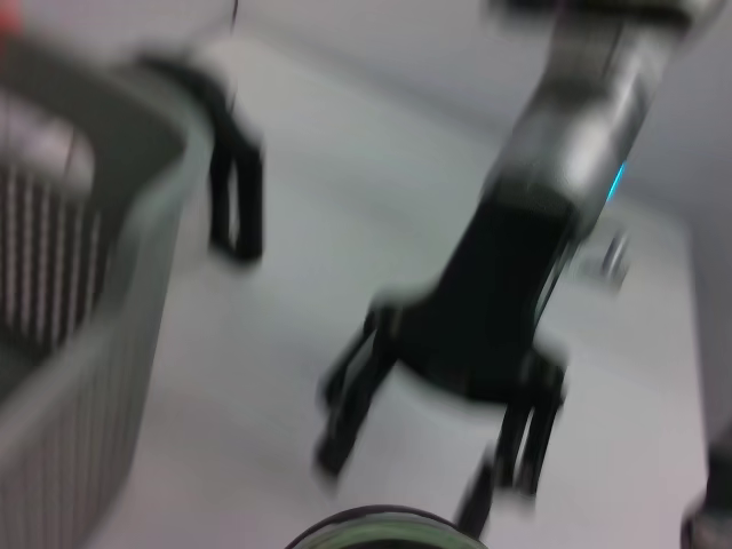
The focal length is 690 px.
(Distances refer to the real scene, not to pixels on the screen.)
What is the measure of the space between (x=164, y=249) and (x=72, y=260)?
0.103 metres

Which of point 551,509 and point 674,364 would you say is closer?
point 551,509

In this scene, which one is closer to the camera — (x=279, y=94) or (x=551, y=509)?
(x=551, y=509)

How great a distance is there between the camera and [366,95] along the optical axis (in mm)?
816

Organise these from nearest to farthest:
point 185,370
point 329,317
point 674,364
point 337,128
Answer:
point 185,370
point 329,317
point 674,364
point 337,128

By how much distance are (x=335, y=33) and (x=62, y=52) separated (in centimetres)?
57.1

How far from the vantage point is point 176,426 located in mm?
410

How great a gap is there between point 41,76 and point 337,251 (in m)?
0.305

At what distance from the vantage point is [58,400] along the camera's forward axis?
0.793 feet

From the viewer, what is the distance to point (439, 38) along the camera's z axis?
31.20 inches

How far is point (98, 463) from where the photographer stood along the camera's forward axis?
0.307m

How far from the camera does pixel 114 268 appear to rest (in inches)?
9.40

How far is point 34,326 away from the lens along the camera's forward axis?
15.67 inches

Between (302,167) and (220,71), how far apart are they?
18.5 centimetres

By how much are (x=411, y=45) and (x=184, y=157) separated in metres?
0.599

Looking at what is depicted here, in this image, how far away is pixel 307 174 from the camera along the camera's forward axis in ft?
2.138

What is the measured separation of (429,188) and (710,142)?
1.058 ft

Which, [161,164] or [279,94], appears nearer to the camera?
[161,164]

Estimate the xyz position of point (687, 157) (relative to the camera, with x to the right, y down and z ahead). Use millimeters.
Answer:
(365, -136, 780)

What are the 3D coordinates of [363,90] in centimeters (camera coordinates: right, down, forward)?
(0.5, -22.2, 82.1)

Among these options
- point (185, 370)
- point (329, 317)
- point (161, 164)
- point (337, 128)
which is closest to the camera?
point (161, 164)

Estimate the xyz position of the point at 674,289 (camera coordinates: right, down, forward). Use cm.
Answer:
(30.9, 1.0, 68.8)

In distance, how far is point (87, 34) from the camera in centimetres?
59.7
